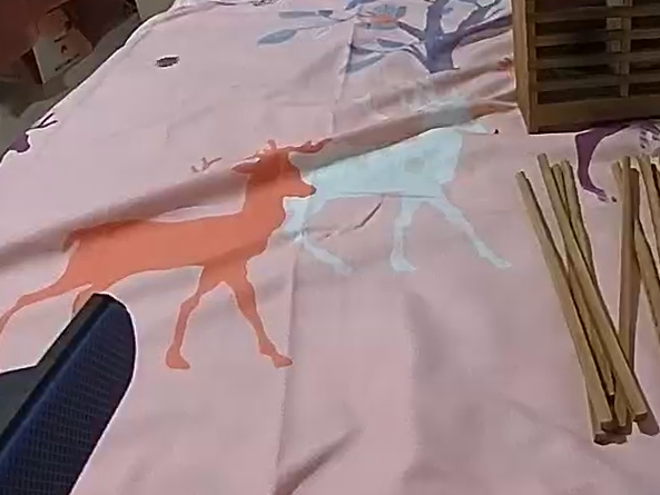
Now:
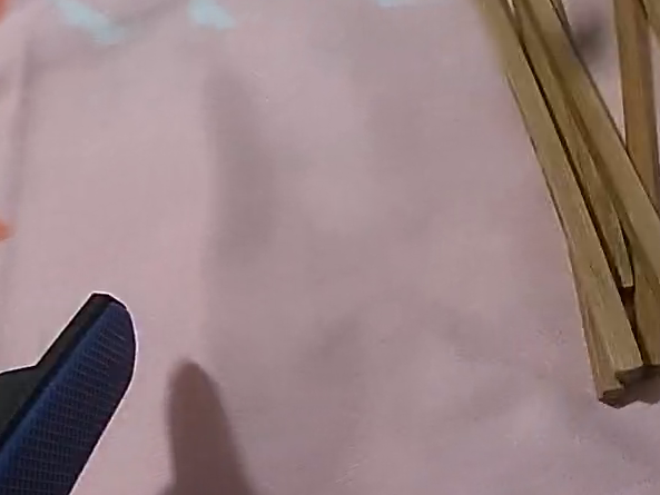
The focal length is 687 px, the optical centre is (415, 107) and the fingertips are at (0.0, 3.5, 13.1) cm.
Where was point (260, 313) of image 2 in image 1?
[435, 401]
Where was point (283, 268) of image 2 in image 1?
[446, 383]
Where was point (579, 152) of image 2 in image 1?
[593, 338]
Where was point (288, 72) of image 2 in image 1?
[447, 297]
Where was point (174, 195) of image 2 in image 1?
[390, 351]
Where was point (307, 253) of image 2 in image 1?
[458, 378]
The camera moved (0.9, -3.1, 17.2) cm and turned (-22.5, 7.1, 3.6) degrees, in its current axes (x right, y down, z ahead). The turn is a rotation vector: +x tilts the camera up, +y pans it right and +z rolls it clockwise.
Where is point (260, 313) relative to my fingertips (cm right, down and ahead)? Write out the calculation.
Match in image 1: (435, 401)
Lens distortion: too large to triangulate
Estimated depth ~ 13.6 cm
Right of the camera ~ -3.2 cm
Down from the camera ~ 4.3 cm
Offset = (right, down, depth) - fingertips = (-3.2, 4.3, 13.6) - (0.0, 3.5, 13.1) = (-3.2, 0.8, 0.5) cm
Between the fingers? maybe
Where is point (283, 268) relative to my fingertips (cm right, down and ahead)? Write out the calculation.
Match in image 1: (446, 383)
Lens distortion: too large to triangulate
Estimated depth ~ 14.3 cm
Right of the camera ~ -2.8 cm
Down from the camera ~ 3.5 cm
Offset = (right, down, depth) - fingertips = (-2.8, 3.5, 14.3) - (0.0, 3.5, 13.1) = (-2.8, 0.0, 1.2) cm
Between the fingers? maybe
